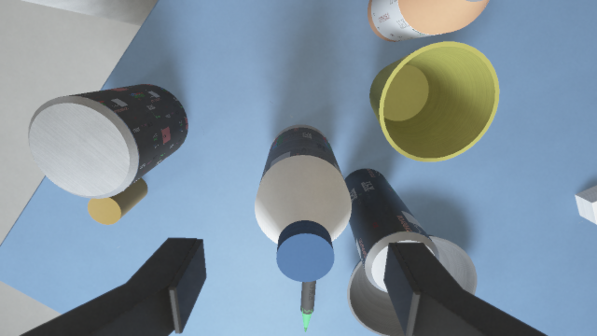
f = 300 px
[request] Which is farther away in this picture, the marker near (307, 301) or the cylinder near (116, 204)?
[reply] marker
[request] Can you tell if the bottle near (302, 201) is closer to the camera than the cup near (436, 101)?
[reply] yes
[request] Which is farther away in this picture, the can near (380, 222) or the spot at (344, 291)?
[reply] spot at (344, 291)
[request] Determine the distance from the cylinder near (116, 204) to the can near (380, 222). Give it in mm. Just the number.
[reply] 238
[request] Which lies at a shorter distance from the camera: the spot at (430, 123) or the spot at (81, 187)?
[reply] spot at (81, 187)
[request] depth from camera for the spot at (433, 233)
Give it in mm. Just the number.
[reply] 353
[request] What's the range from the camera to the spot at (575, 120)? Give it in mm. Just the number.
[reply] 308
